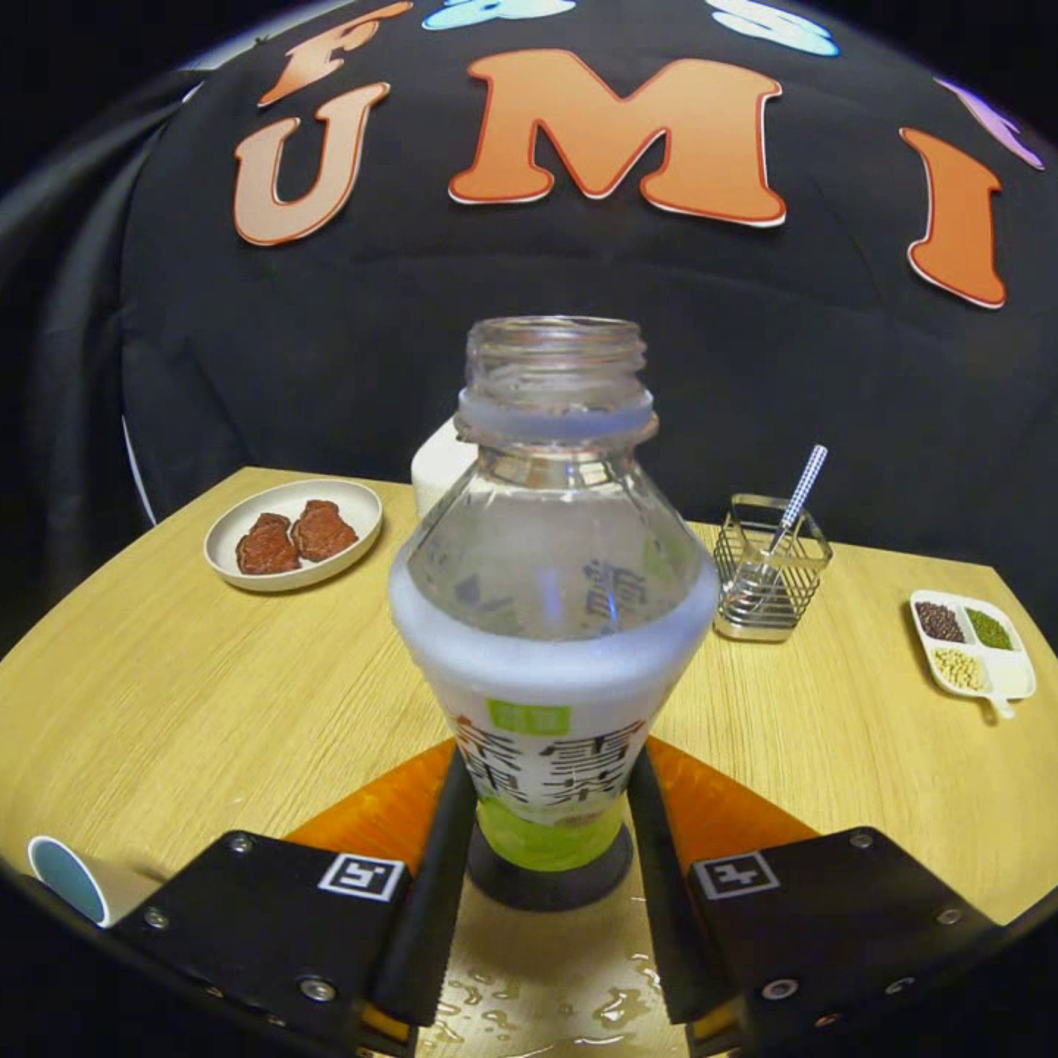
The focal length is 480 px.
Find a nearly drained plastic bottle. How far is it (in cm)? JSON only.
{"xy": [551, 570], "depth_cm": 7.2}
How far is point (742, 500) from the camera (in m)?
0.412
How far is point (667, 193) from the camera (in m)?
0.345
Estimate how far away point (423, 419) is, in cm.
58.7
